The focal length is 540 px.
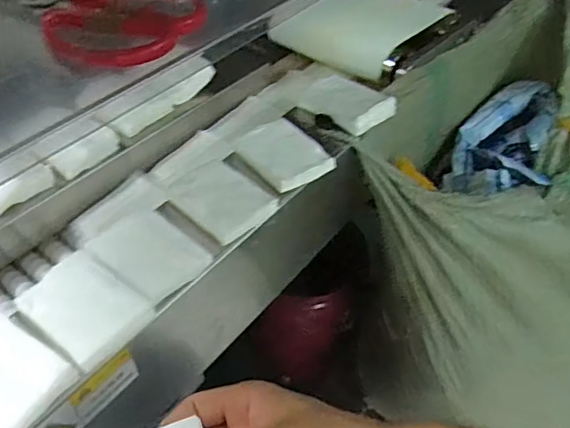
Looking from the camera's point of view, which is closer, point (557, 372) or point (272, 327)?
point (557, 372)

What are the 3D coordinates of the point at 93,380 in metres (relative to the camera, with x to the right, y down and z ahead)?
(-0.153, 0.133, 0.430)

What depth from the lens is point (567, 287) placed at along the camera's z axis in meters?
0.804

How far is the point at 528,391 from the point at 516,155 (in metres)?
0.413

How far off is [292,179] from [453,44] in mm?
390

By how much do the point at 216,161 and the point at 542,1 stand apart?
2.367 ft

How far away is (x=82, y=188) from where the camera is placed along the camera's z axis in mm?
616

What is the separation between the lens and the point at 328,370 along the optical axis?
1.224 metres

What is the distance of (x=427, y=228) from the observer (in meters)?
0.703

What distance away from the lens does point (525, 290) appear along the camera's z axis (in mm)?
795

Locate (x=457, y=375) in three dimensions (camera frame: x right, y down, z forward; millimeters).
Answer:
(281, 263, 896)

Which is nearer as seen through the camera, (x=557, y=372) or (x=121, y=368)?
(x=121, y=368)

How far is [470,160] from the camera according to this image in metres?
0.929

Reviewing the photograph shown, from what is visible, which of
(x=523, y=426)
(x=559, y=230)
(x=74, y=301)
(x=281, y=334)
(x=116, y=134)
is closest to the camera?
(x=74, y=301)

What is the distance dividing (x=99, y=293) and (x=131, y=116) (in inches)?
9.75

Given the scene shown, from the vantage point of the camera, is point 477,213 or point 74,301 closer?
point 74,301

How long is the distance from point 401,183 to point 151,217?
306mm

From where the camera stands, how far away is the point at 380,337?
1.137 m

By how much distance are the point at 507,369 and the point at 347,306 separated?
35.3 cm

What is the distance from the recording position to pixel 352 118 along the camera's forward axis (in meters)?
0.622

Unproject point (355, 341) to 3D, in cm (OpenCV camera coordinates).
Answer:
(15.0, 27.5, 118.0)

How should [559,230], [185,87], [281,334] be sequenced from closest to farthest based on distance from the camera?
[185,87]
[559,230]
[281,334]

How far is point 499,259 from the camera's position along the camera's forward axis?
2.497 ft
